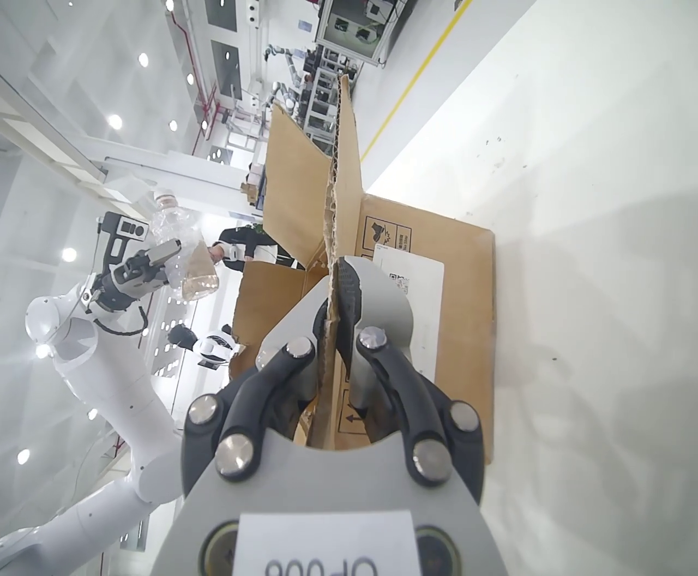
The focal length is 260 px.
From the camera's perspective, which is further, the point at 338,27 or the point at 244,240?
the point at 338,27

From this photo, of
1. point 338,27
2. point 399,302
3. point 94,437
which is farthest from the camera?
point 94,437

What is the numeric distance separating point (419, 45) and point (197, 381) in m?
7.115

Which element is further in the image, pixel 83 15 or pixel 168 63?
pixel 168 63

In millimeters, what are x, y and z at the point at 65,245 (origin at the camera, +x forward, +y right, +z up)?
(4011, -4472, 508)

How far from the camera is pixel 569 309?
7.44 inches

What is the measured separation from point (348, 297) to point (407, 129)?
239.7cm

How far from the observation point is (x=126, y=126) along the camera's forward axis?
14.941 ft

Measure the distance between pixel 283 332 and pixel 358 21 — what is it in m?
3.941

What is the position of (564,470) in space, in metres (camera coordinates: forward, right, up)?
(0.165, 0.158, -0.136)

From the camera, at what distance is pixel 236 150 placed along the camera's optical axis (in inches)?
236.92

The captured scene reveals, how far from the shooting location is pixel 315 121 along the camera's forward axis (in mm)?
4623

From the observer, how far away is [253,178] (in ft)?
16.301

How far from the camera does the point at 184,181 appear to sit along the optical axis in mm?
4795

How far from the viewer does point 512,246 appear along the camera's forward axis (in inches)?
9.89

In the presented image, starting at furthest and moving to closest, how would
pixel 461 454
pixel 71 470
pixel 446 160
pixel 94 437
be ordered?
pixel 94 437 > pixel 71 470 > pixel 446 160 > pixel 461 454

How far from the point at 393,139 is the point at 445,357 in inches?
100.25

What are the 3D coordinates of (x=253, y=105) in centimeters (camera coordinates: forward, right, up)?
(582.2, -195.6, 389.2)

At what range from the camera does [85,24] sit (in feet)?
10.590

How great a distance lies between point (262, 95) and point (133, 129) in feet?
8.931

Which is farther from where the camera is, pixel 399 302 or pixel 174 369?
pixel 174 369

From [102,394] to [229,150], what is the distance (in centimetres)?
687.9

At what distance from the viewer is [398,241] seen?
0.749 ft
